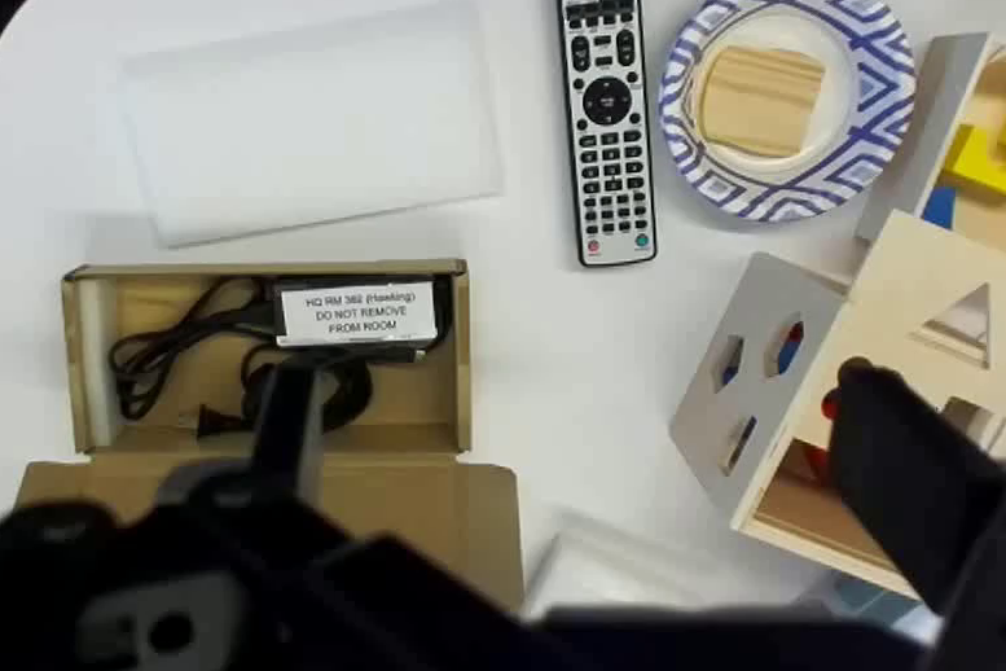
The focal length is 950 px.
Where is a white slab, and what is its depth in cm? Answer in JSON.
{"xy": [315, 123], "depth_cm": 62.1}
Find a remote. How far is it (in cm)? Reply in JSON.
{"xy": [607, 102], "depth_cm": 59.0}
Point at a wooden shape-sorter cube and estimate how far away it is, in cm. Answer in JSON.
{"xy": [903, 272], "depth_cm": 49.7}
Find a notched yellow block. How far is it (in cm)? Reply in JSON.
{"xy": [993, 170], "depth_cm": 58.0}
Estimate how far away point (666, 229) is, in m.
0.626
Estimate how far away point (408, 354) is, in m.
0.622
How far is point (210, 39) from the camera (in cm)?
61.3
